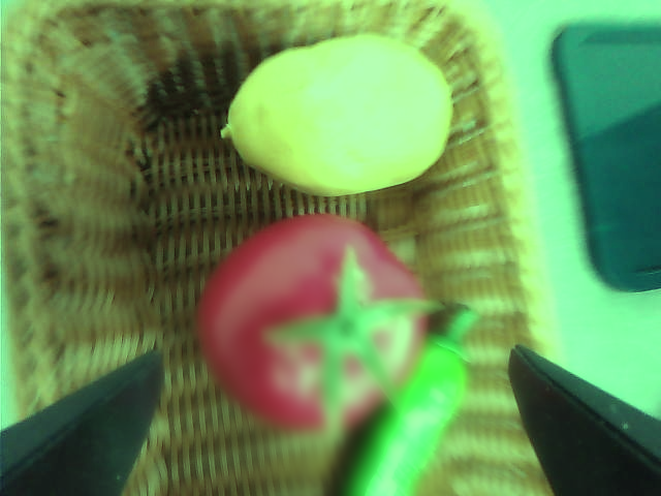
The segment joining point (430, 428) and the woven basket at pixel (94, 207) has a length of 162 mm.
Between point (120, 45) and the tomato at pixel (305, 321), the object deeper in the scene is point (120, 45).
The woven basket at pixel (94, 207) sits 185 mm from the camera.
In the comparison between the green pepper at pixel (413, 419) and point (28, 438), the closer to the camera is point (28, 438).
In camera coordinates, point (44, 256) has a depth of 160 mm.
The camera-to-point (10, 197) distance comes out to 156 mm.
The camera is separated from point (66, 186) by 174 mm.
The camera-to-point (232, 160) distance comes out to 222 mm.
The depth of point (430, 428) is 196 mm.
